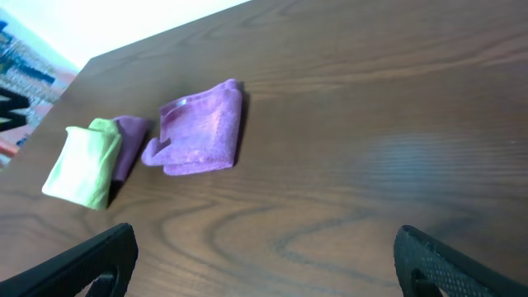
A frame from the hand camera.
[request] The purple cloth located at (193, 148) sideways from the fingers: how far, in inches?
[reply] left: 3.9
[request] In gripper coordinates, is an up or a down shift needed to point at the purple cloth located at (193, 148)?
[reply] down
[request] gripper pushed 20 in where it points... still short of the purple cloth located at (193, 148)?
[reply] no
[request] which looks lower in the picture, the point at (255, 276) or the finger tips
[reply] the point at (255, 276)
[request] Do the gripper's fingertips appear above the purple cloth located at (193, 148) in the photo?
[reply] no
